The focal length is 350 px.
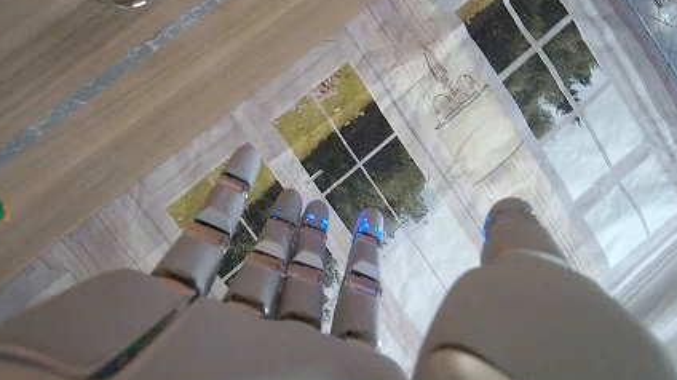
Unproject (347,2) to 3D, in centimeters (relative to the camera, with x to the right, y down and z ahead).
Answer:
(1.2, -22.6, 50.4)

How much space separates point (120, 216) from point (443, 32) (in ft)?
1.813

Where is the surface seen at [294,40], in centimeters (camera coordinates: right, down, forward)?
(-5.6, -17.3, 48.1)

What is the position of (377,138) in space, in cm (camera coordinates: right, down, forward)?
(6.1, -7.2, 57.2)

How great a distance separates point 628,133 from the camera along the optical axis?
0.635 m

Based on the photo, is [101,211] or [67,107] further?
[101,211]

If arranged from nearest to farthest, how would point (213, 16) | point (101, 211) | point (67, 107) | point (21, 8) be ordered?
point (21, 8) < point (67, 107) < point (213, 16) < point (101, 211)

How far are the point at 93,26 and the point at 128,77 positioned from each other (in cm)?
7.1

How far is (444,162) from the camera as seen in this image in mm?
585

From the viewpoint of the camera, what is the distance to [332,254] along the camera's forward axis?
550 mm

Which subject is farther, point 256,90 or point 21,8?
point 256,90

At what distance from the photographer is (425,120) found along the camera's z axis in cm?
58.5

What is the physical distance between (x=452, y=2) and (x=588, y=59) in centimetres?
25.4

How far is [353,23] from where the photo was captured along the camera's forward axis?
22.74 inches

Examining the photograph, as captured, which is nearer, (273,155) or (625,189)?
(273,155)

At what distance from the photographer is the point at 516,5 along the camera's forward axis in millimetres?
625

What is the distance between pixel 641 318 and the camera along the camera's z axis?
0.630 m

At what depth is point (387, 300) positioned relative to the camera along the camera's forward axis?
1.834 ft

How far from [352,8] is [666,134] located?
59.1 cm

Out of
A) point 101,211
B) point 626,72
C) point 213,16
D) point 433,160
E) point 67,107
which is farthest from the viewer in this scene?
point 626,72

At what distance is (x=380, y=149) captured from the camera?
57.2 cm

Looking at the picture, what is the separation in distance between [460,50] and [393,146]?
0.181 meters
